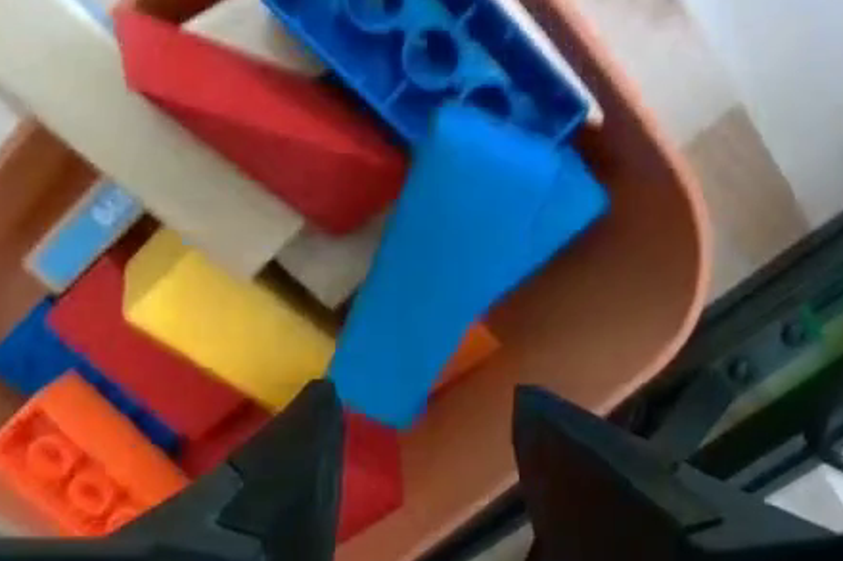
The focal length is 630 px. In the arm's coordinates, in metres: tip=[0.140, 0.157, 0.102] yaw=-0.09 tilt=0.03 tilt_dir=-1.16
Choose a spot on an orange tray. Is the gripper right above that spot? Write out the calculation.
Orange tray: pixel (654, 242)
Where the gripper would land: (421, 331)
Gap right in the image ≈ 0.057 m
Gap up in the image ≈ 0.015 m
Image right, in the arm's axes = (cos(yaw), sin(yaw)) = (cos(-0.09), sin(-0.09)) = (0.996, -0.090)
Image up, in the arm's axes = (-sin(yaw), cos(yaw)) = (0.090, 0.996)
Move = gap right × image right + gap up × image up = 0.057 × (0.996, -0.090) + 0.015 × (0.090, 0.996) = (0.058, 0.010) m
Target = tip + move = (0.140, 0.157) + (0.058, 0.010) = (0.198, 0.167) m
Length of the move = √(0.058² + 0.010²) = 0.059 m
Lined up (within 0.02 m)? 0.059 ≥ 0.02, so no
